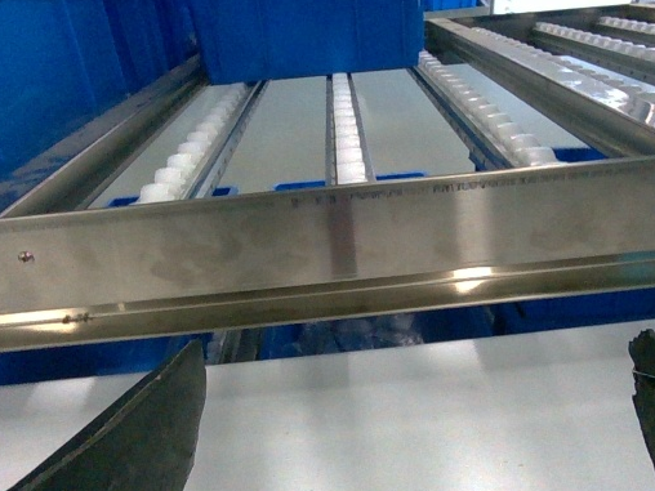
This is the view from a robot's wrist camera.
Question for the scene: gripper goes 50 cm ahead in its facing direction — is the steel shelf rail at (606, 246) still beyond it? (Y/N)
N
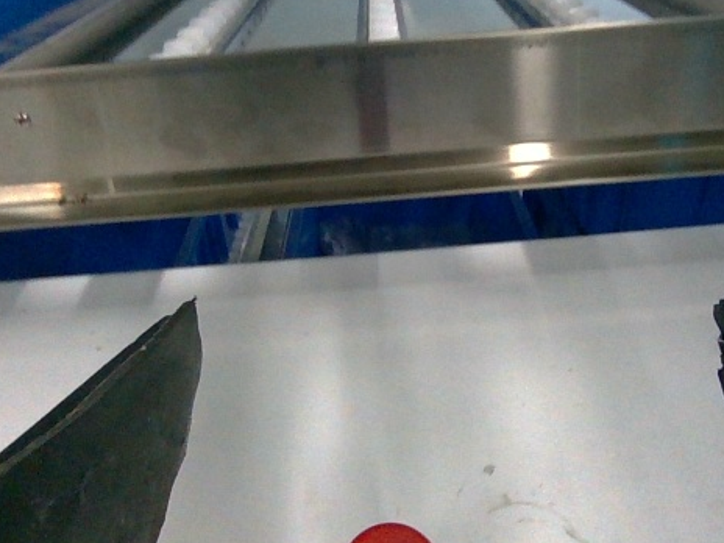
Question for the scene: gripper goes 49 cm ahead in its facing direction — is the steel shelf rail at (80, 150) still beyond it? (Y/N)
N
